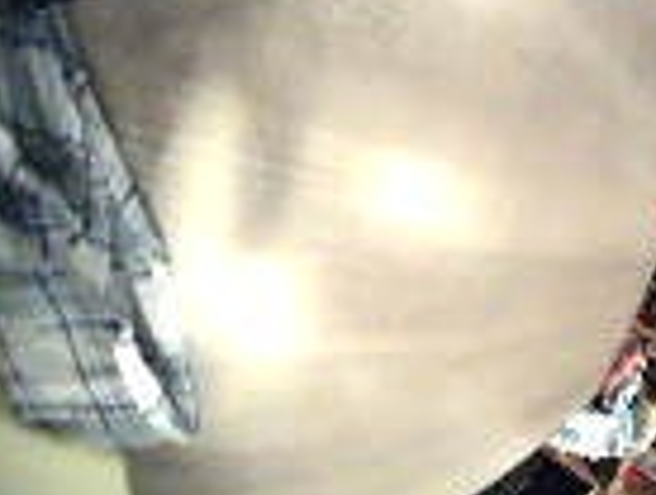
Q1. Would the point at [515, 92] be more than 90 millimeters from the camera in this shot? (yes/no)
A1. yes

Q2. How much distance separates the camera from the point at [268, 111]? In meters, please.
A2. approx. 0.138 meters

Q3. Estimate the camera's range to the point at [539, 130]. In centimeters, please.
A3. approx. 19.3 centimeters

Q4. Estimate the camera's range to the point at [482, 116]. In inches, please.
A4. approx. 6.8 inches

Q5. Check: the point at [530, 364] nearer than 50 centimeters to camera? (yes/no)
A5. yes

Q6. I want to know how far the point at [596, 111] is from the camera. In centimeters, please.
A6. approx. 20.9 centimeters

